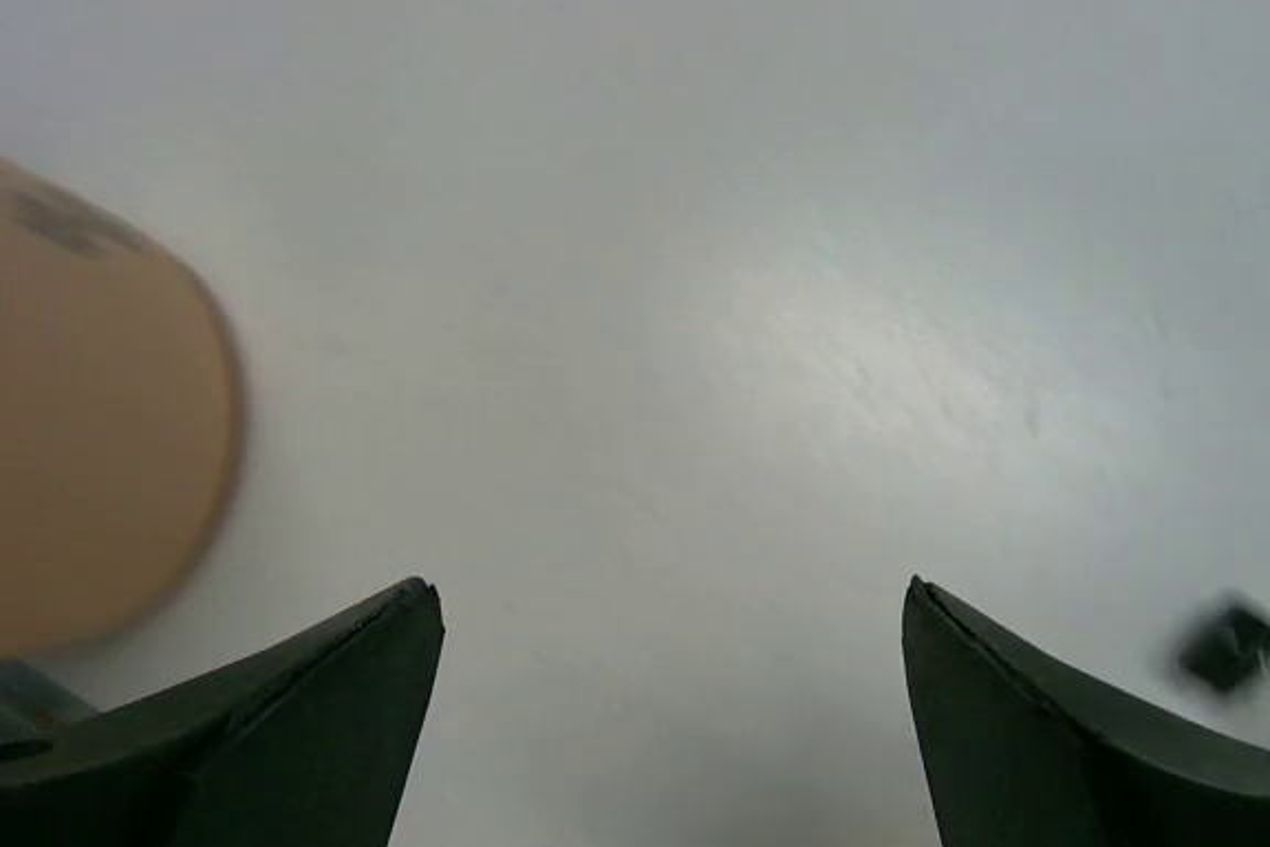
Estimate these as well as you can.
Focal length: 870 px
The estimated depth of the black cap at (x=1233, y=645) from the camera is 29.8 cm.
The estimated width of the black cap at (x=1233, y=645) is 3.3 cm.
